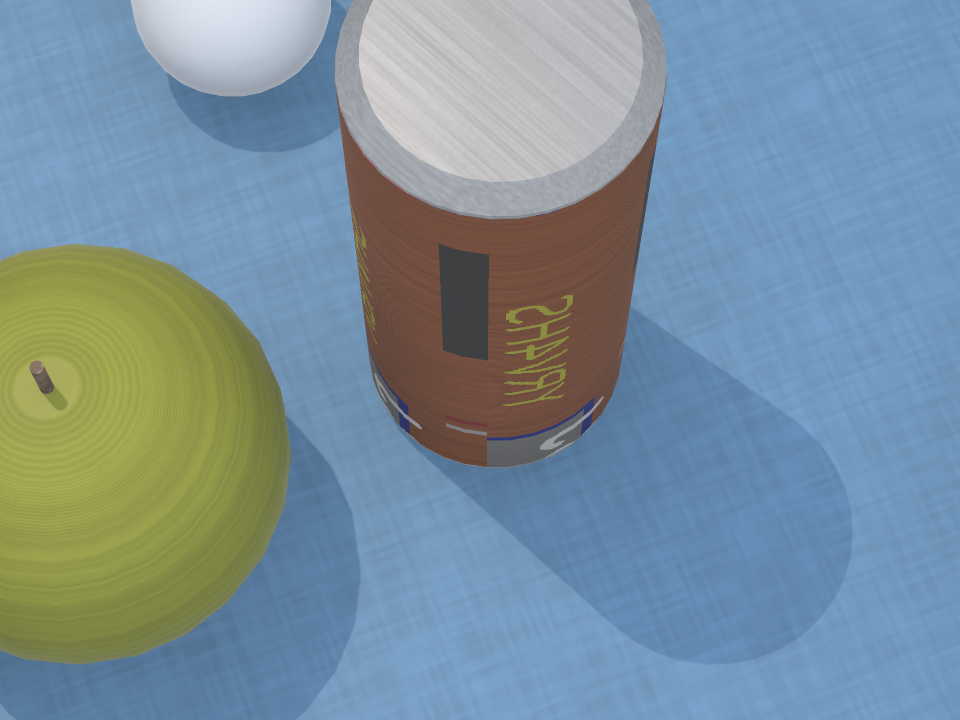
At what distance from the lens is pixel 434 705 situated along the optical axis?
18.26 inches

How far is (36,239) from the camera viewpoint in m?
0.500

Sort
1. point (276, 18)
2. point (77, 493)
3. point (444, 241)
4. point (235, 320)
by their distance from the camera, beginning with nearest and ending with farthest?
point (444, 241), point (77, 493), point (235, 320), point (276, 18)

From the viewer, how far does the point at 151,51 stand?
1.615 feet

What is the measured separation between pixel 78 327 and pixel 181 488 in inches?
1.36

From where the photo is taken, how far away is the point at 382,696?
465 mm

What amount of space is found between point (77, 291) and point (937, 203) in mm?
193

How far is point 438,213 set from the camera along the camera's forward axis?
0.363 m

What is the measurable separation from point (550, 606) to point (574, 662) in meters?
0.013

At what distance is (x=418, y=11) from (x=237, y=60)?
122 millimetres

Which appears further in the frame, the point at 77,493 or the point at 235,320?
the point at 235,320

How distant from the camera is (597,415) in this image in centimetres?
47.8

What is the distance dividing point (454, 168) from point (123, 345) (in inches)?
3.40

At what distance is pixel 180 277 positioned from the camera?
0.437 metres

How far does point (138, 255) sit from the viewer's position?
44.0 centimetres

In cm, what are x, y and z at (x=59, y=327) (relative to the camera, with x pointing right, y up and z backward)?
(-7.5, 0.6, -41.5)

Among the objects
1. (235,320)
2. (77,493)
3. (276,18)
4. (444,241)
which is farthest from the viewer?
(276,18)

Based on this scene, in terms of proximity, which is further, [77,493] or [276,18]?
[276,18]

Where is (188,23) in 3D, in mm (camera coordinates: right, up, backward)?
(-60, 70, -479)

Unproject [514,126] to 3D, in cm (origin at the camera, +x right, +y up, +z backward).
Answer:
(0.5, 3.6, -36.1)

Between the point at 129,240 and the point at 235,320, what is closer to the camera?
the point at 235,320

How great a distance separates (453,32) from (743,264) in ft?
0.487

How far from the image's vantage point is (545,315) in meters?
0.401
